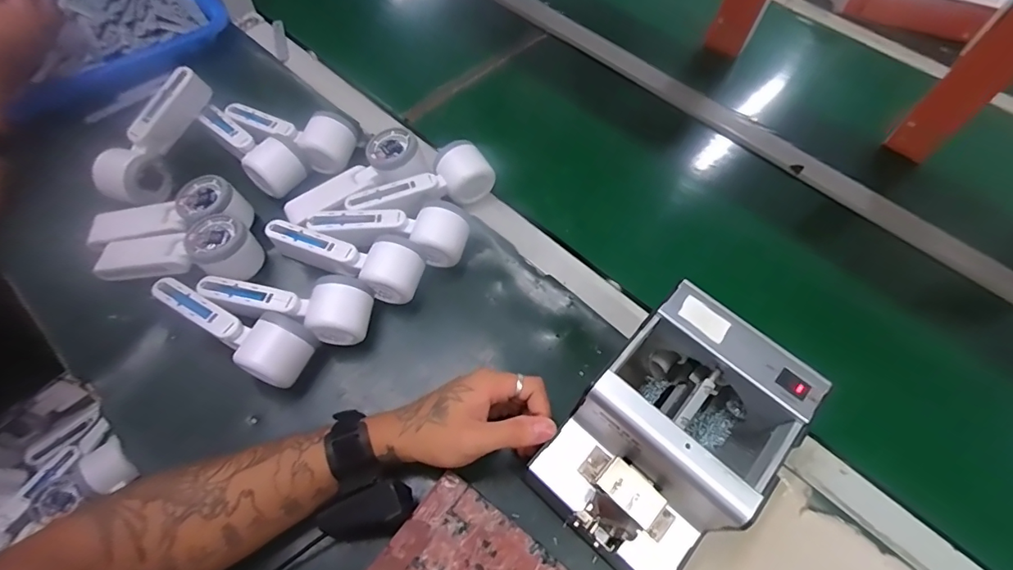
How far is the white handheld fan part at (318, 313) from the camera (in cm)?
48.3
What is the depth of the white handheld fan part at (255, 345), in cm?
46.9
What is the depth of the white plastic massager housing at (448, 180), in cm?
54.8
